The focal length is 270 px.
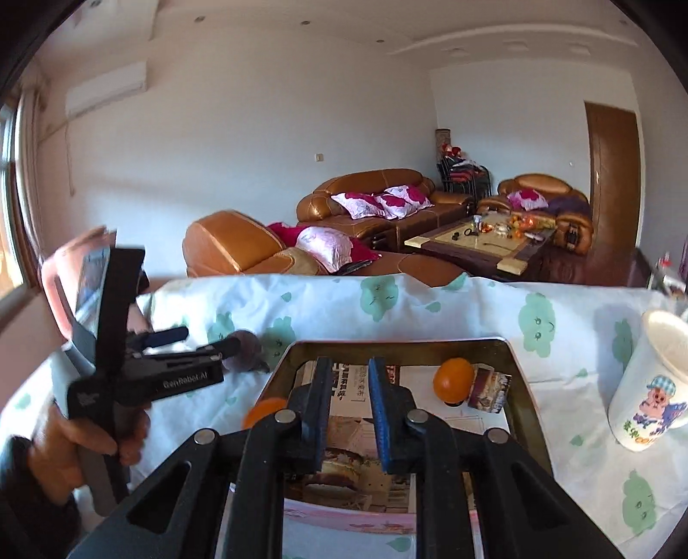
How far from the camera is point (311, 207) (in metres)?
2.531

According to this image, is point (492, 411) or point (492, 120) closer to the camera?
point (492, 411)

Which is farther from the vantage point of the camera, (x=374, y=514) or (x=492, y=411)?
(x=492, y=411)

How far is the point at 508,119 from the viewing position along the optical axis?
2.918m

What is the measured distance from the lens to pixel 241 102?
2.008 m

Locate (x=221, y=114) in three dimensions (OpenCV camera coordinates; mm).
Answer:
(-1140, -1554, 1930)

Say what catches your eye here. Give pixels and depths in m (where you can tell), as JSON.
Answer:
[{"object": "orange", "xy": [452, 380], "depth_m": 0.191}, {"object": "paper cup", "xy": [653, 384]}, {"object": "tray", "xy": [523, 388], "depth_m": 0.150}]

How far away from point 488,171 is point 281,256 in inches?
152.17

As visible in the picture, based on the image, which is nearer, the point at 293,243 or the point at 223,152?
the point at 293,243

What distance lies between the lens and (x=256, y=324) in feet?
1.022

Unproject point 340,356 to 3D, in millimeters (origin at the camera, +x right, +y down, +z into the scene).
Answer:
(-3, 73, 244)

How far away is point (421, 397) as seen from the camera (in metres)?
0.211

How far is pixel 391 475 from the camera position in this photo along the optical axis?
149 mm

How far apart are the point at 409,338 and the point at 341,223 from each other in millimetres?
2043

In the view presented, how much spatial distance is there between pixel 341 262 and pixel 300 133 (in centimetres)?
190.8

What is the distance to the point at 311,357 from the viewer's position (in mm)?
248

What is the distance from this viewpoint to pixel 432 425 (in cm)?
6.9

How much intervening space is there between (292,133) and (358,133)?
92.6 centimetres
